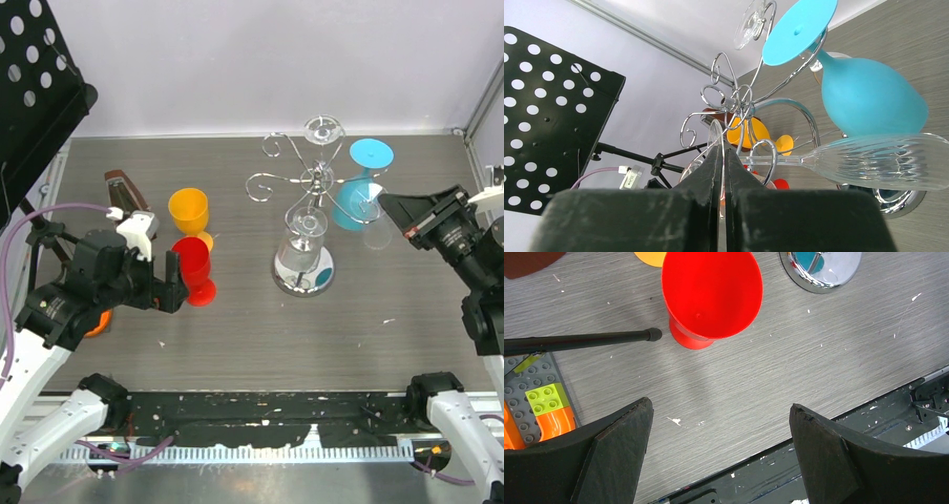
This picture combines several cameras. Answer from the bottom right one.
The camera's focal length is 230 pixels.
how far forward must the claw go to be level with the toy brick plate at <520, 409>
I need it in metres.
Answer: 0.069 m.
Say how far the tool tip is from the red cup at <711, 294>. I need it in metres.
Answer: 0.149 m.
Give me the side offset to the toy brick plate at <520, 409>, measured from the fingertips. I need it in metres.
Answer: 0.252 m left.
